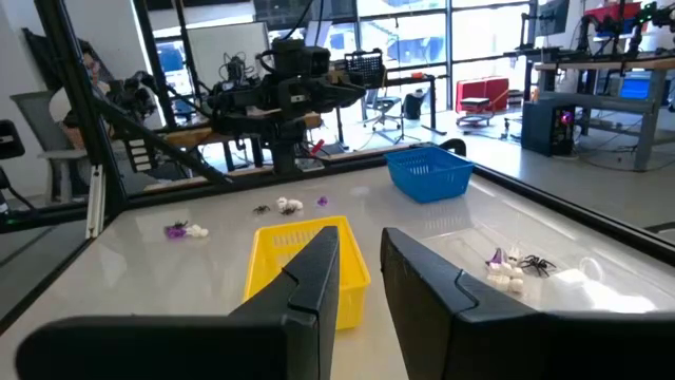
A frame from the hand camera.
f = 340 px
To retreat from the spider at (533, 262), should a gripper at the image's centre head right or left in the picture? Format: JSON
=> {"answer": "left"}
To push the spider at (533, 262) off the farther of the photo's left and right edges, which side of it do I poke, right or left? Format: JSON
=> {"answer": "right"}
